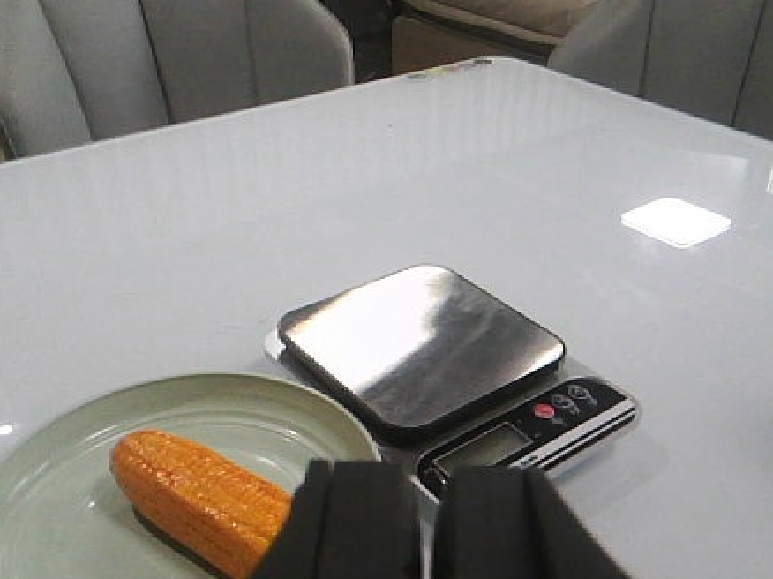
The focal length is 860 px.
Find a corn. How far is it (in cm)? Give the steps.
Position in the image: (223, 512)
Endpoints: (168, 535), (218, 455)
Size in pixels = √((218 − 168)² + (535 − 455)²) = 94 px
Real size ≈ 4.3 cm
Distance = focal length × real size / size in pixels = 860 × 4.3 / 94 = 39.3 cm
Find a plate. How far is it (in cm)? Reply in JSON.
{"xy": [62, 567], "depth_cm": 40.6}
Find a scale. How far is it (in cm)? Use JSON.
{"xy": [457, 382], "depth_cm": 48.9}
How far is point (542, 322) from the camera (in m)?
0.611
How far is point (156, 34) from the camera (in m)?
1.167
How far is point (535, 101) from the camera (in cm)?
100.8
